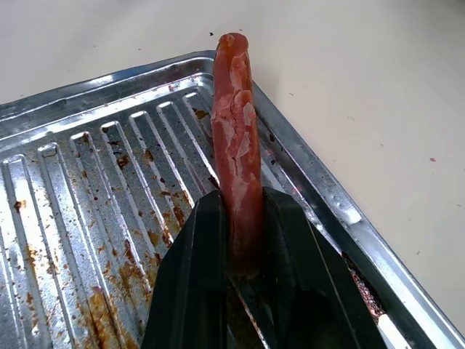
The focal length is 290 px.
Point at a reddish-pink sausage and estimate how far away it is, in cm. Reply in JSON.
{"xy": [237, 123], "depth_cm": 9.9}
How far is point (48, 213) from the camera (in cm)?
11.2
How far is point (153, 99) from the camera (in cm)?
14.3
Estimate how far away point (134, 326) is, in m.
0.093
